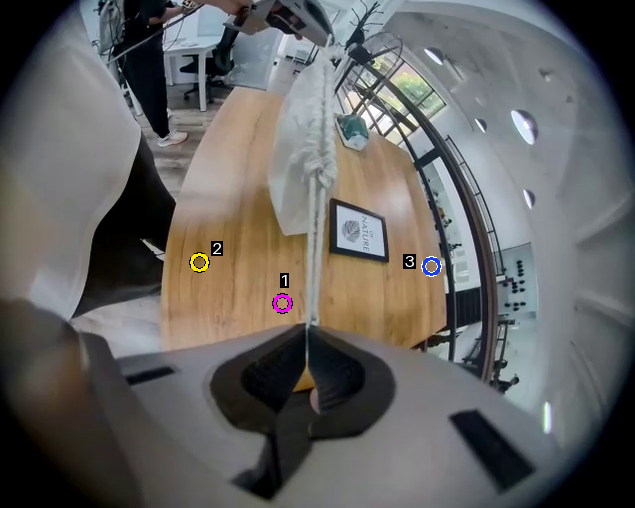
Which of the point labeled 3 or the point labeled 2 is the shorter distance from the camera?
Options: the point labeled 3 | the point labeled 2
the point labeled 2
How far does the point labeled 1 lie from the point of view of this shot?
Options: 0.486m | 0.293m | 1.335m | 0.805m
0.293m
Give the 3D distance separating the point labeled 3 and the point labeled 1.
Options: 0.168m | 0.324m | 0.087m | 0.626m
0.626m
